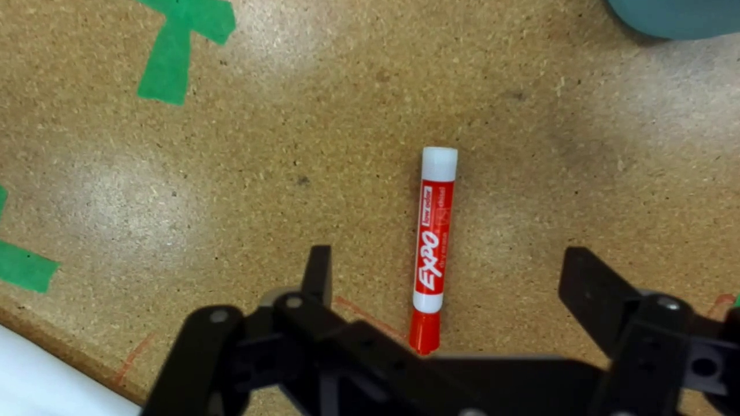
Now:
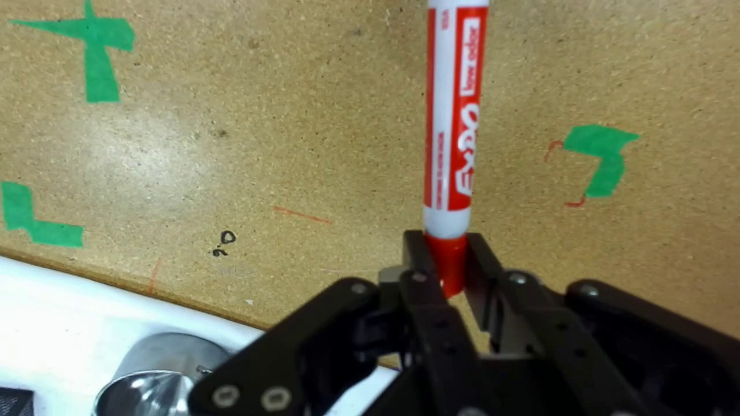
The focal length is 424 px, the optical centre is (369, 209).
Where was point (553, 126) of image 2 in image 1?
[726, 274]
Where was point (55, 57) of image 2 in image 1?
[119, 27]
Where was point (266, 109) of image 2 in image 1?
[370, 163]
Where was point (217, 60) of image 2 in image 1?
[330, 85]
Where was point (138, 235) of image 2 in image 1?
[132, 294]
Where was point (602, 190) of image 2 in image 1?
out of view
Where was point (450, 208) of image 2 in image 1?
moved
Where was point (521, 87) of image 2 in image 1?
[701, 214]
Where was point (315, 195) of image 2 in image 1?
[396, 294]
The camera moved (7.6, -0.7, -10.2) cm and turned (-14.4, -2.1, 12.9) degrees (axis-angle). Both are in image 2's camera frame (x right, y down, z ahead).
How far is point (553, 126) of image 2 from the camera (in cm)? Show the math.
Match in image 1: (726, 274)
Lens distortion: small
With the camera's turn undone = (726, 274) rotated by (14.4, 2.1, -12.9) degrees = (754, 81)
Shift in x = 754 - 553 = 201 px
Pixels from centre = 754 - 369 = 385 px
Depth = (focal length · move right - pixels from centre · move ahead) / shift = (424 · 7.6 - 385 · (-10.2)) / 201 = (3222.4 - (-3927)) / 201 = 7149.4 / 201 = 35.6 cm
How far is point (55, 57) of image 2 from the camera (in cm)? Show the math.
Match in image 1: (119, 27)
Lens distortion: small
With the camera's turn undone = (119, 27) rotated by (14.4, 2.1, -12.9) degrees = (57, -39)
Shift in y = -39 - 57 = -96 px
Pixels from centre = -39 - 209 = -248 px
Depth = (focal length · move down - pixels from centre · move ahead) / shift = (424 · (-0.7) - (-248) · (-10.2)) / (-96) = (-296.8 - 2529.6) / (-96) = -2826.4 / (-96) = 29.4 cm
